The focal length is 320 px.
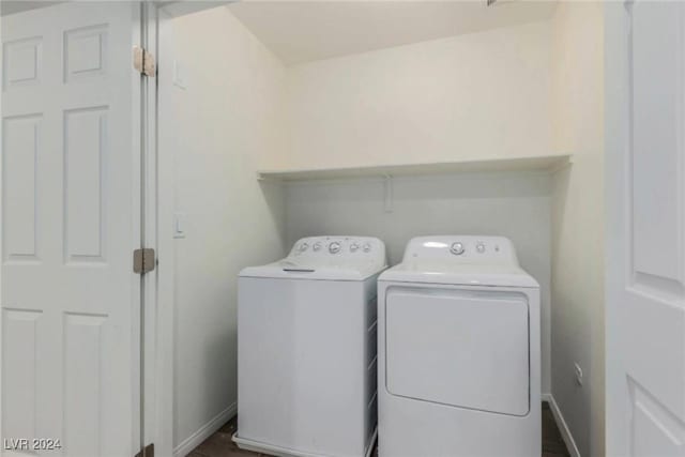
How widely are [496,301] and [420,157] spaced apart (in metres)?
1.27

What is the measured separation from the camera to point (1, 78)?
4.26 ft

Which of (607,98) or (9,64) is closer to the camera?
(607,98)

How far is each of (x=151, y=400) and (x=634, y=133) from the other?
1.71 m

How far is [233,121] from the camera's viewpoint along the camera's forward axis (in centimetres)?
201

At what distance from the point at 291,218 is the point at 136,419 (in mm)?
1676

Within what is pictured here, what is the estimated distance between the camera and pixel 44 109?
4.09 ft

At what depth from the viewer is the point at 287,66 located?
2.65 m

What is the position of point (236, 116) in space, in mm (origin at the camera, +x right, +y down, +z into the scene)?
(-673, -710, 2031)

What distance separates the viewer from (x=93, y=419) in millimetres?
1203

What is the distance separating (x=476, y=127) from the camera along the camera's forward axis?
222 cm

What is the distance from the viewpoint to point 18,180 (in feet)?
4.18

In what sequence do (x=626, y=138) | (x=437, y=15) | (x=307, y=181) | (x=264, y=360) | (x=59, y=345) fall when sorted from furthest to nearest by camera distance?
(x=307, y=181) > (x=437, y=15) > (x=264, y=360) > (x=59, y=345) > (x=626, y=138)

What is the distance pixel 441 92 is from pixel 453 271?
54.5 inches

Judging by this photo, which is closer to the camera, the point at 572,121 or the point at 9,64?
the point at 9,64

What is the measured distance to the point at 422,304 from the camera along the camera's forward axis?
58.2 inches

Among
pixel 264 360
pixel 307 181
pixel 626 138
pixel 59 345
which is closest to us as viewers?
pixel 626 138

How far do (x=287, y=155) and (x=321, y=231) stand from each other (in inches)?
27.2

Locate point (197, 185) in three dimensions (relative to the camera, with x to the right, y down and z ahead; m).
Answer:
(-0.76, -0.22, 1.69)

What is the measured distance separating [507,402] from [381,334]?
23.1 inches

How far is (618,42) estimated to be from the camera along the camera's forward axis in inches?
28.8

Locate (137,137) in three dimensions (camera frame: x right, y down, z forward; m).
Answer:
(-0.77, -0.34, 1.21)

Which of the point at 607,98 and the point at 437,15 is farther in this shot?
the point at 437,15
